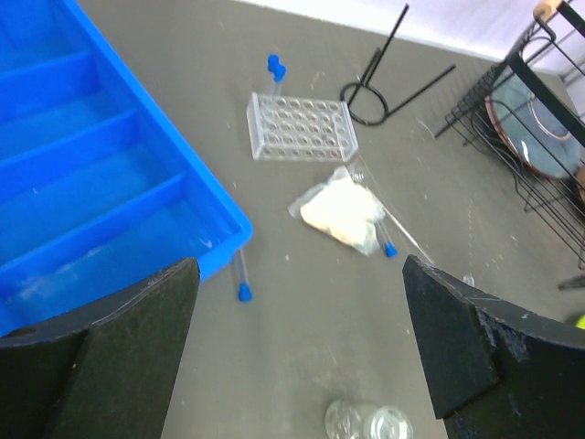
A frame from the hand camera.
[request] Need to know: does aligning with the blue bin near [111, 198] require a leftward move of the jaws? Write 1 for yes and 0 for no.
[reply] 1
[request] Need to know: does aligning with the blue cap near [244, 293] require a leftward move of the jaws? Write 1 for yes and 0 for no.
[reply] 1
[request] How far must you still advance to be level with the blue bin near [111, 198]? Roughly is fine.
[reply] 17 centimetres ahead.
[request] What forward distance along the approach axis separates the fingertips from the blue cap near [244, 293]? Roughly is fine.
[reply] 10 centimetres ahead.
